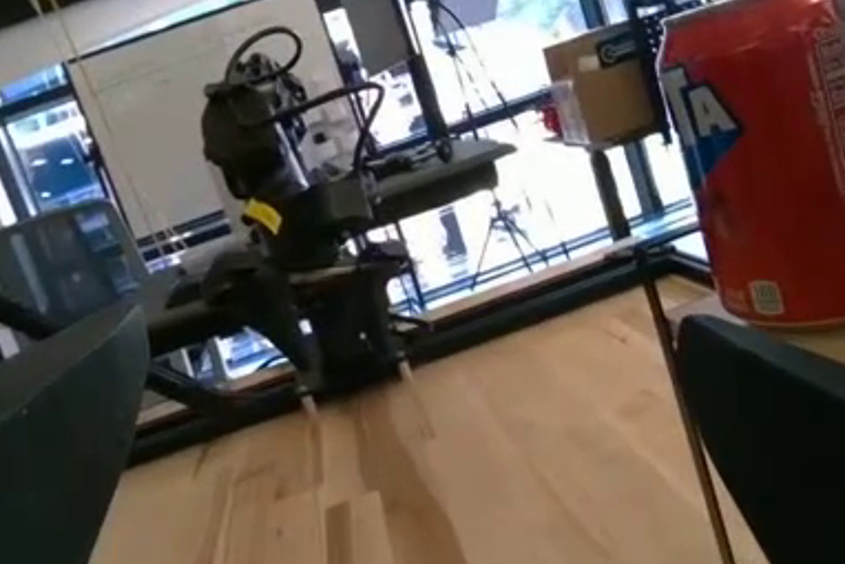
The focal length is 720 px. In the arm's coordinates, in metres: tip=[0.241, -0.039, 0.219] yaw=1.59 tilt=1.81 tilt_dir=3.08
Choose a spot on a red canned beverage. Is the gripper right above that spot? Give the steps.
Red canned beverage: pixel (757, 74)
Going straight down, the gripper lands: below the image
Error right in the image ≈ 0.135 m
Error up in the image ≈ 0.140 m
Image right, in the arm's axes = (cos(yaw), sin(yaw)) = (cos(1.59), sin(1.59)) = (-0.019, 1.000)
Image up, in the arm's axes = (-sin(yaw), cos(yaw)) = (-1.000, -0.019)
Move = error right × image right + error up × image up = 0.135 × (-0.019, 1.000) + 0.140 × (-1.000, -0.019) = (-0.143, 0.132) m
Target = tip + move = (0.241, -0.039) + (-0.143, 0.132) = (0.098, 0.093) m
Length of the move = √((-0.143)² + 0.132²) = 0.195 m
Lined up (within 0.02 m)? 0.195 ≥ 0.02, so no
